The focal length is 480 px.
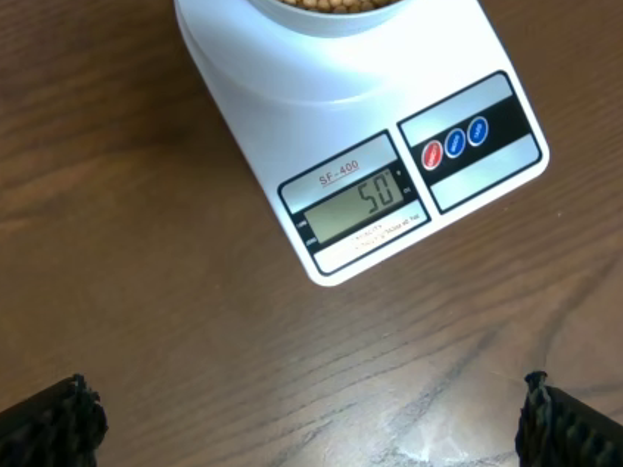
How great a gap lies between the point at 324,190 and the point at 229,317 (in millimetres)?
89

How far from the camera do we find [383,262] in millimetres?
274

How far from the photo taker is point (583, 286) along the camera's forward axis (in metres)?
0.278

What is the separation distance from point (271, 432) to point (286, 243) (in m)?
0.106

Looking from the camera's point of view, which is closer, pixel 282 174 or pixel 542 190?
pixel 282 174

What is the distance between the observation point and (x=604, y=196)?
28.1 centimetres

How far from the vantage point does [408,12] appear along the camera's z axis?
245mm

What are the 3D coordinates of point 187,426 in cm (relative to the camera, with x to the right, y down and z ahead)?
(-6.9, 10.8, 26.5)

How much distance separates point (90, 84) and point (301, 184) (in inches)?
5.33

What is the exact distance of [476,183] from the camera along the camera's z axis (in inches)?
10.32

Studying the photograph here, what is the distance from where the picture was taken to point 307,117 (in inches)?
9.91

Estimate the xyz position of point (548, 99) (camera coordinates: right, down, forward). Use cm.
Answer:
(14.1, -8.0, 28.3)

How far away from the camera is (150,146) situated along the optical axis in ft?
0.894

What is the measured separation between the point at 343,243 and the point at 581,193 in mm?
147

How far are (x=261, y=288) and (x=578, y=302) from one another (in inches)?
7.28

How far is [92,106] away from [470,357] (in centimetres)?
25.9

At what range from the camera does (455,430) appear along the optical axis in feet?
0.886

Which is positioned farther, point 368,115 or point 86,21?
point 86,21

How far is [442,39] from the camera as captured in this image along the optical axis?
25.8cm

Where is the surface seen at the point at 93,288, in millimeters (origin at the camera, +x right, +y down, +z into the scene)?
(-122, 31, 267)
